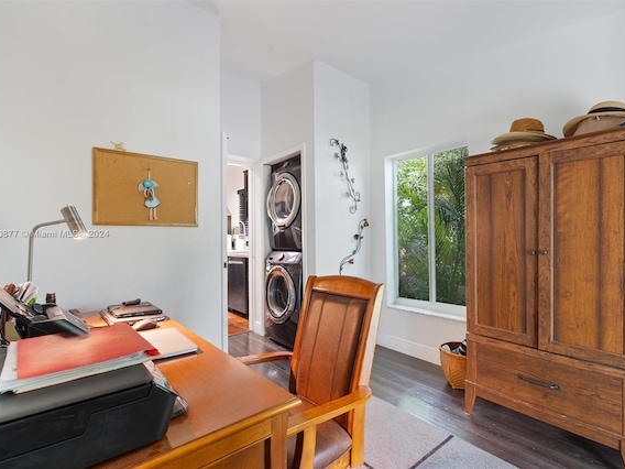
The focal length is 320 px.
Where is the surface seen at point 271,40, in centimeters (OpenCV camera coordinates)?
(-36, -168, 277)

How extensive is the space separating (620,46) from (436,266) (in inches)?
81.2

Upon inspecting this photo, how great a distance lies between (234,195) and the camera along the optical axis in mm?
5731

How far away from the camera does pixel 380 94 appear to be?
3471mm

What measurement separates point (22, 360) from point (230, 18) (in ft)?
8.69

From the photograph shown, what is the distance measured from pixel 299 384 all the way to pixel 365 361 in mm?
397

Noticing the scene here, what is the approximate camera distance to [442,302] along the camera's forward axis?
3.08m

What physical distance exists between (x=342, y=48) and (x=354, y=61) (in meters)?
0.25

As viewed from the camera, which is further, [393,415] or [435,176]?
[435,176]

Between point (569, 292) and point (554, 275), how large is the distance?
0.11 m

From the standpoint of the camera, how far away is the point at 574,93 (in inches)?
88.1

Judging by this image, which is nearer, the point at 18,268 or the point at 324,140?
the point at 18,268

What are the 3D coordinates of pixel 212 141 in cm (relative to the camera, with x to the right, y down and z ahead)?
(-76, -72, 247)

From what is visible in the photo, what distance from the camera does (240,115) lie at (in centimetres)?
355

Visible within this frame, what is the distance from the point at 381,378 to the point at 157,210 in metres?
2.18

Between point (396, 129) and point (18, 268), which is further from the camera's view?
point (396, 129)

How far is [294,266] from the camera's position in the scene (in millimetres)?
3310

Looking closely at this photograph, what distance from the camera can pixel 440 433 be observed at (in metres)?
1.90

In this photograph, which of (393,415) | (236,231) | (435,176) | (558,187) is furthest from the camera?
(236,231)

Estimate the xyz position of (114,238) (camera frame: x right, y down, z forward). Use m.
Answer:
(-1.26, 0.02, 2.07)

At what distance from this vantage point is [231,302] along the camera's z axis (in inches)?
191

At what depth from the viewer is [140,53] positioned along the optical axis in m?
2.16

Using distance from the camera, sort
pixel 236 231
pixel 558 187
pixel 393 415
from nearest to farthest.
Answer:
pixel 558 187
pixel 393 415
pixel 236 231
